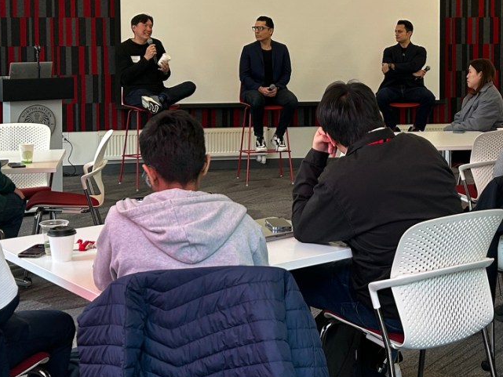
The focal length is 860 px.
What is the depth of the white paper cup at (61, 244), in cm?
250.8
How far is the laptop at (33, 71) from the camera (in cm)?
701.6
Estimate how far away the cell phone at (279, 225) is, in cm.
284.2
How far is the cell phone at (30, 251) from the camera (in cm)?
258.8
